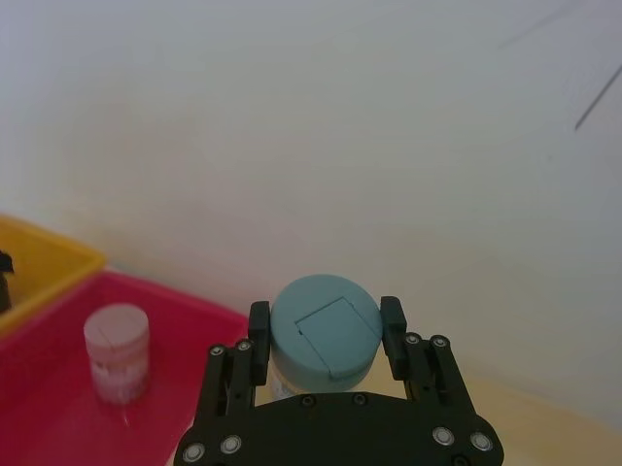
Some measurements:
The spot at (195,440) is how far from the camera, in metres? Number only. 0.102
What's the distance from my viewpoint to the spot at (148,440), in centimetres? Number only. 32.2
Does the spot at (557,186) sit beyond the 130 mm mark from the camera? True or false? true
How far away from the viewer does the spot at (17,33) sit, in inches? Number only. 15.6
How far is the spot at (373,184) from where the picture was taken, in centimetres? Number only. 35.2
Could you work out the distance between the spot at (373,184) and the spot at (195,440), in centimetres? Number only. 28.4
